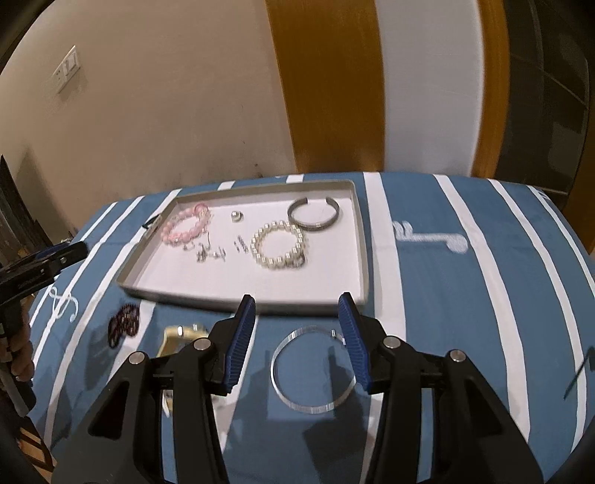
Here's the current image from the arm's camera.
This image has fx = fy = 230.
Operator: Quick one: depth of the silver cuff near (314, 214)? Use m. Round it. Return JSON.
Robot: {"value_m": 0.30}
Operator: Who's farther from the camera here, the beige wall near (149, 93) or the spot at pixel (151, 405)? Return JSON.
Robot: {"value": "beige wall near (149, 93)"}
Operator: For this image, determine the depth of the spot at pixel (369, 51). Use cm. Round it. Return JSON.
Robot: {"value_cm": 24}
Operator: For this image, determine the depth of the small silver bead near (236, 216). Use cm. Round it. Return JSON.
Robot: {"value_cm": 32}
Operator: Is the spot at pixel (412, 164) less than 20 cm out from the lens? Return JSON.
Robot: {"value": false}
